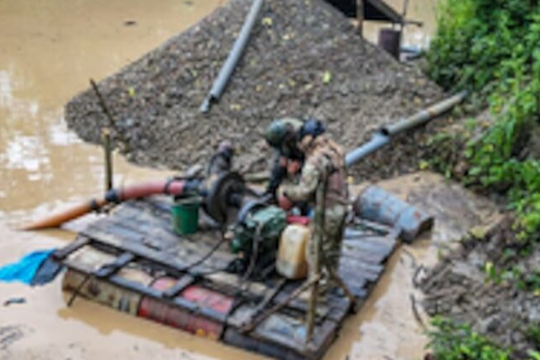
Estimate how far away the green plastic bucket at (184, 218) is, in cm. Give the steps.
Edges: (186, 197), (186, 235)
True span ≈ 37.3 cm
Span in the image = 235 - 197 = 38 px
Focal length ≈ 590 px
Depth = focal length · true span / span in the image = 590 · 37.3 / 38 = 579.1 cm
